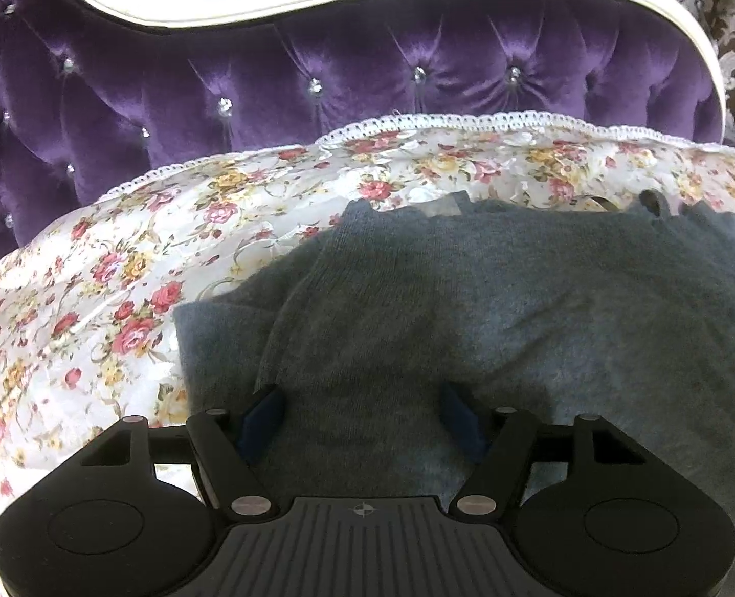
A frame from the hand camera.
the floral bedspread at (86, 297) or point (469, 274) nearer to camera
point (469, 274)
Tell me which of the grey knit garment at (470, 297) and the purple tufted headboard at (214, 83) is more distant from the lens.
purple tufted headboard
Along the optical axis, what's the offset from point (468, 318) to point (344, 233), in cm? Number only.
3.7
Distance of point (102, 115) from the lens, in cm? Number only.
27.5
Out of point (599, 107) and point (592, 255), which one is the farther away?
point (599, 107)
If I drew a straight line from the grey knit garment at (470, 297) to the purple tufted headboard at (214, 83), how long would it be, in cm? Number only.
30.7
